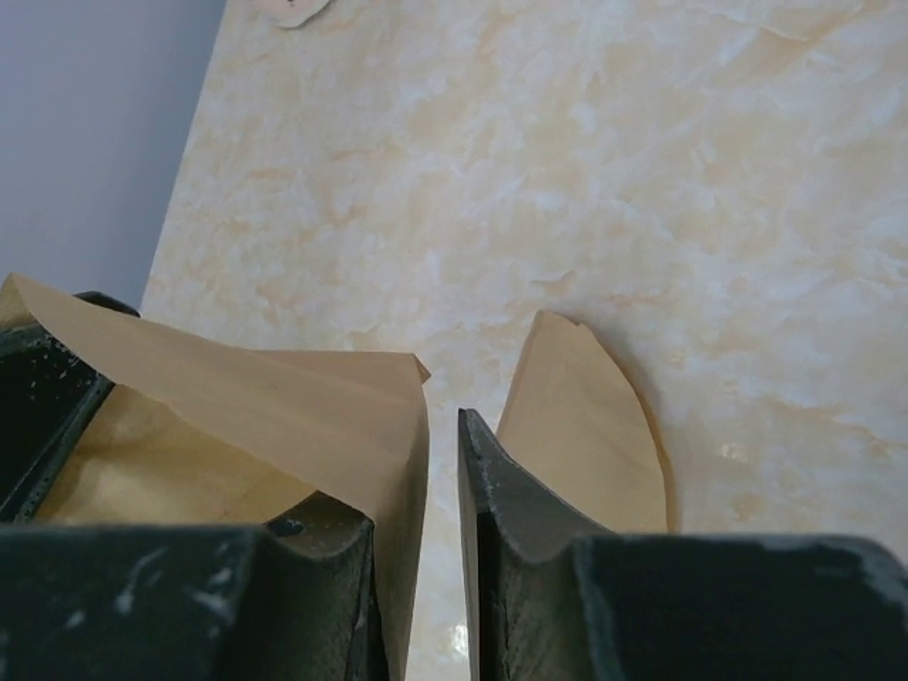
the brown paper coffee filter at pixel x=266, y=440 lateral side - Left.
